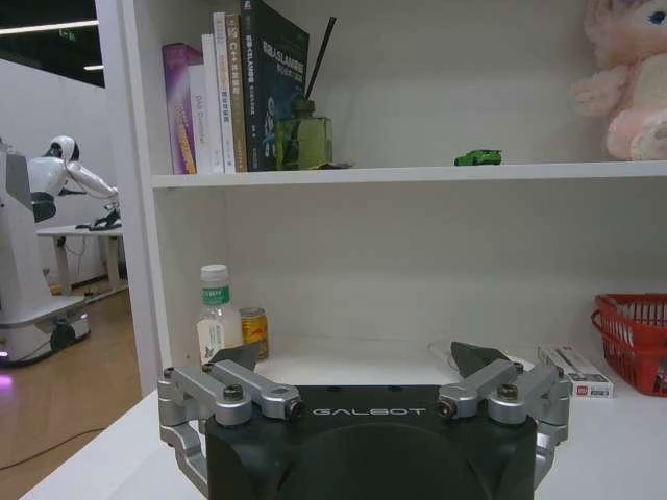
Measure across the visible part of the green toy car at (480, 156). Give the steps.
Actual size ≈ 7.3 cm
Edge pixels: (454, 158), (501, 156)
Size in pixels = √((501 − 454)² + (158 − 156)²) = 47 px
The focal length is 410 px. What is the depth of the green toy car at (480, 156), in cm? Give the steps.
Distance from the camera = focal length × actual size / size in pixels = 410 × 7.3 / 47 = 63.7 cm
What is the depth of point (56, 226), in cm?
382.7
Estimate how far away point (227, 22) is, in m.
0.613
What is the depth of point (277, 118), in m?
0.692
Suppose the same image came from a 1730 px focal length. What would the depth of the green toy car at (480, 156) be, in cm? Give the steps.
Distance from the camera = focal length × actual size / size in pixels = 1730 × 7.3 / 47 = 268.7 cm
